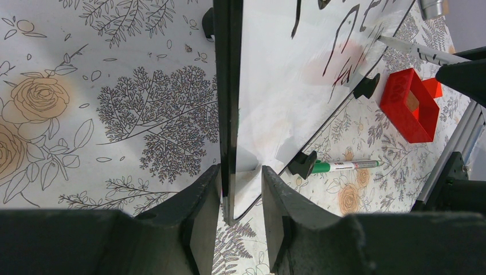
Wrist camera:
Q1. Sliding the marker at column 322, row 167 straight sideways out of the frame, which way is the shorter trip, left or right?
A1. Right.

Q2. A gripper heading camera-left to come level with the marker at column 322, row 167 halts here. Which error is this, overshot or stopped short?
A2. Overshot.

